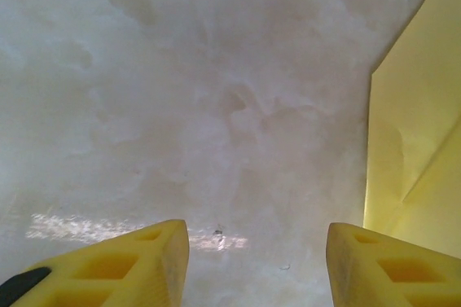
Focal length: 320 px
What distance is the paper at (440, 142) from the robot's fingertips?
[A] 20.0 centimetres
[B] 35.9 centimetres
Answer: [A] 20.0 centimetres
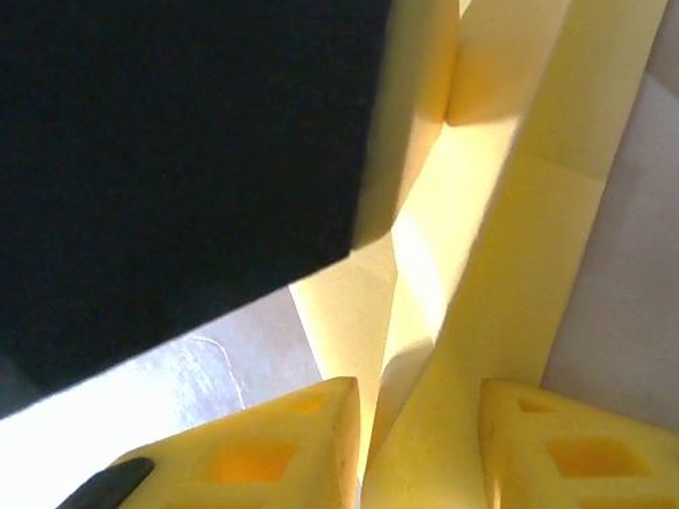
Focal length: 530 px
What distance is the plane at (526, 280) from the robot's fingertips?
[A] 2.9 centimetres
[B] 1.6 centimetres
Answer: [A] 2.9 centimetres
